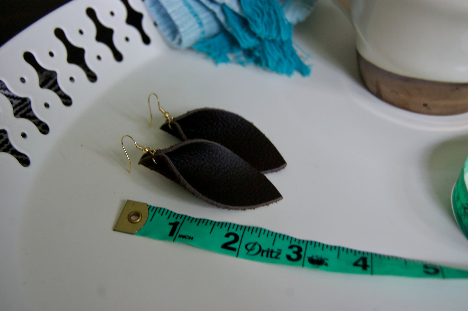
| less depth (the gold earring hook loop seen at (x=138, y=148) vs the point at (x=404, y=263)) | point at (x=404, y=263) |
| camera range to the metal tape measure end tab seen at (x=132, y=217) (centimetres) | 17.5 |
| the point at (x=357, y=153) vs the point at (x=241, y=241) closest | point at (x=241, y=241) |
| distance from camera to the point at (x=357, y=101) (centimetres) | 22.1 |
